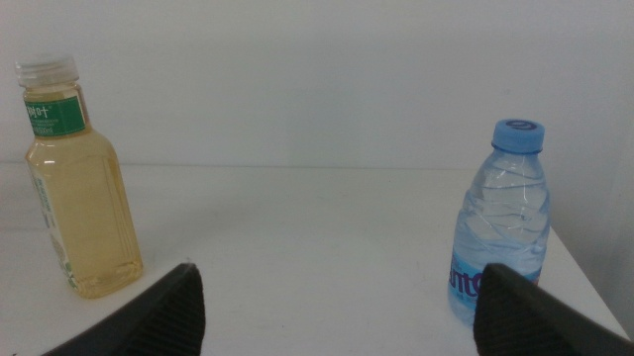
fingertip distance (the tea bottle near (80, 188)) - 12.0 inches.
